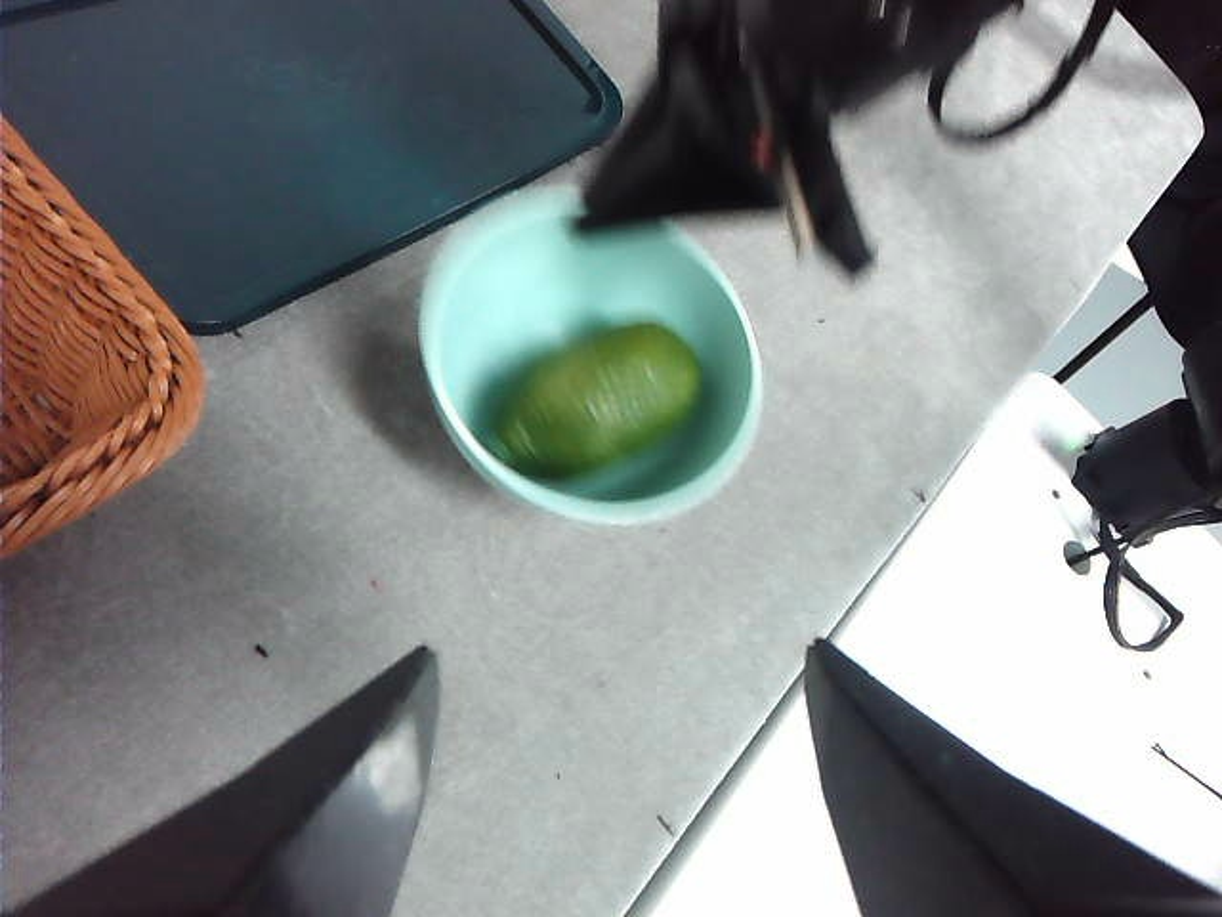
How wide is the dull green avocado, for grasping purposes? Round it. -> About 2 inches, judging by the image.
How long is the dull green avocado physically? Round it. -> I'd say 4 inches.
